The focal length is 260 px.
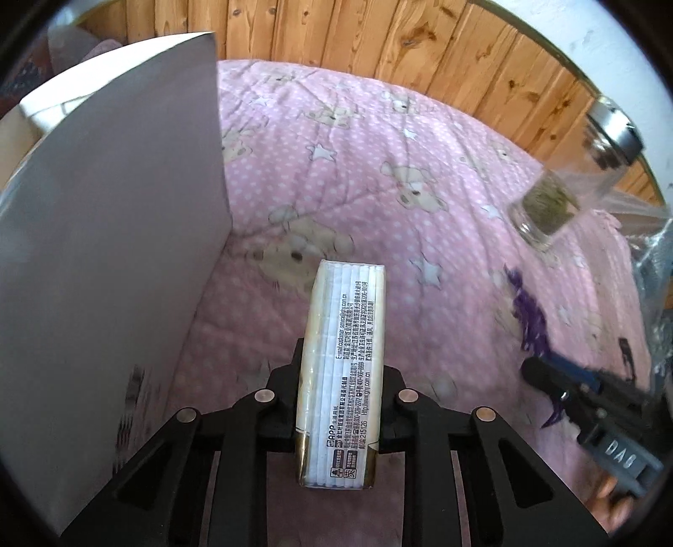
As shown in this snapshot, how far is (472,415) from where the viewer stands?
66 millimetres

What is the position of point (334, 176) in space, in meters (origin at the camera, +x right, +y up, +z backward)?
(0.001, 0.081, -0.193)

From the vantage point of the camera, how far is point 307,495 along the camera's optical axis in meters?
0.095

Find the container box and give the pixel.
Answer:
[109, 235]

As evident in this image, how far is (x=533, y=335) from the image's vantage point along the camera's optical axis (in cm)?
15.9

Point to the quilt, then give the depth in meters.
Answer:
(358, 168), 0.203 meters

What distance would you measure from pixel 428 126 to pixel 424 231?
0.191 m

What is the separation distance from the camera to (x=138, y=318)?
72mm

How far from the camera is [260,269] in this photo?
0.146 meters

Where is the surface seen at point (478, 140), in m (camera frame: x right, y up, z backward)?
(0.212, 0.202, -0.296)

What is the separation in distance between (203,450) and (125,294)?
0.055 metres

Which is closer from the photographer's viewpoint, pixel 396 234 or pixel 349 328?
pixel 349 328

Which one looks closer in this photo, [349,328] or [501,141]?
[349,328]

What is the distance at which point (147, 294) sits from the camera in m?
0.076

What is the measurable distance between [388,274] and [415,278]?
0.064 feet

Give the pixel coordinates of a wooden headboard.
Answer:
(378, 46)

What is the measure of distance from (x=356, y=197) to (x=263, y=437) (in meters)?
0.166

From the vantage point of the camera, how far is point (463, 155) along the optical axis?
25.9 cm

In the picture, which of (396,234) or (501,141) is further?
(501,141)

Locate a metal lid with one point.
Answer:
(618,132)

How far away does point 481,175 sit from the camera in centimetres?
24.9
